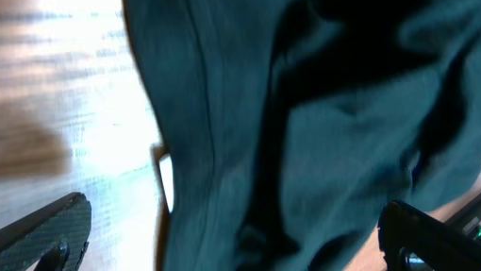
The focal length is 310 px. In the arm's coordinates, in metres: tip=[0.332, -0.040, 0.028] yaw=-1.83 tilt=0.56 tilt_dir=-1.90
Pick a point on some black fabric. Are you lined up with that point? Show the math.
Black fabric: at (364, 127)
Where the gripper would land: (186, 148)
Offset right in the image ≈ 0.095 m
Offset up in the image ≈ -0.013 m (measured parallel to the ground, though from here the point appears above the landing spot)
Image right, in the arm's axes = (cos(yaw), sin(yaw)) = (cos(-1.83), sin(-1.83)) = (-0.256, -0.967)
Image up, in the arm's axes = (-sin(yaw), cos(yaw)) = (0.967, -0.256)
Move = offset right · image right + offset up · image up = 0.095 · (-0.256, -0.967) + (-0.013) · (0.967, -0.256) = (-0.037, -0.089) m
New position = tip + move = (0.332, -0.040) + (-0.037, -0.089) = (0.295, -0.129) m
Distance to move = √((-0.037)² + (-0.089)²) = 0.096 m
Lined up (within 0.02 m)? 0.096 ≥ 0.02, so no
